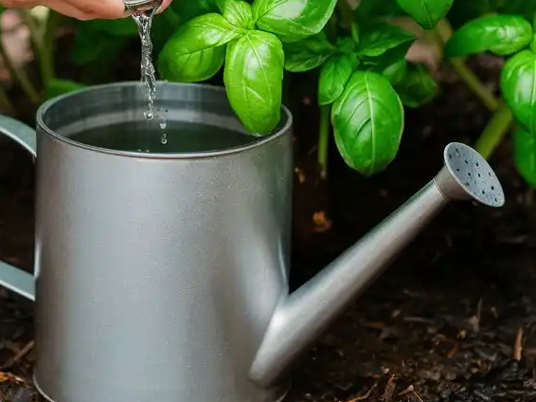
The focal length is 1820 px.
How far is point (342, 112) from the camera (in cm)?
123.4
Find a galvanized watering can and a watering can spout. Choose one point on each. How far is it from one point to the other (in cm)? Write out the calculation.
Galvanized watering can: pixel (173, 258), depth ~ 118.8 cm
Watering can spout: pixel (368, 262), depth ~ 119.6 cm
Offset across the image ~ 12.8 cm
Depth offset = 119.6 - 118.8 = 0.8 cm
Distance = sqrt(offset across the image**2 + depth offset**2) = sqrt(12.8**2 + 0.8**2) = 12.8 cm
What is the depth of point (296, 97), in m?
1.415
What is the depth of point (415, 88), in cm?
136.3
